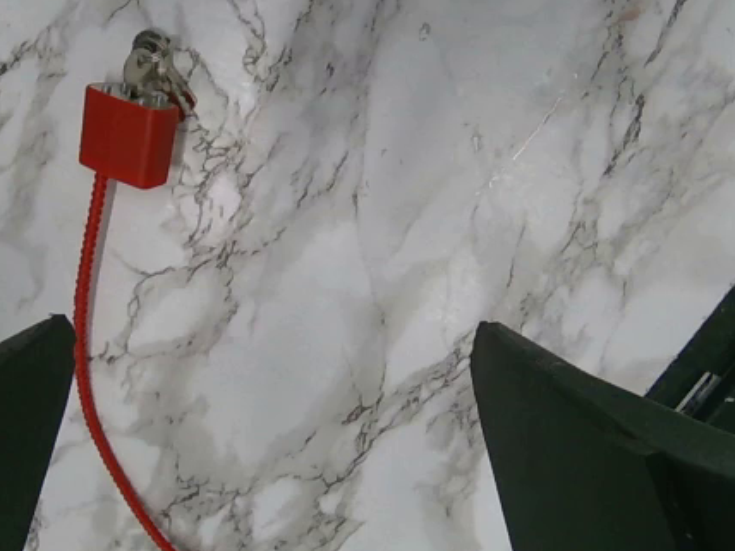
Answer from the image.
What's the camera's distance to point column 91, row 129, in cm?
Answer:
I'd say 23.6 cm.
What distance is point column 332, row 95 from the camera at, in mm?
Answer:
Point column 332, row 95 sits about 247 mm away.
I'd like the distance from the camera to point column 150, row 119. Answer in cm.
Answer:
Roughly 22.9 cm from the viewpoint.
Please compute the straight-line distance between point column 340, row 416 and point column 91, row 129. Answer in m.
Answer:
Straight line: 0.161 m.
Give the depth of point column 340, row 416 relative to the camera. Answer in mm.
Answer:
304 mm or so.
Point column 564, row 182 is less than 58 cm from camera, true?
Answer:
Yep.
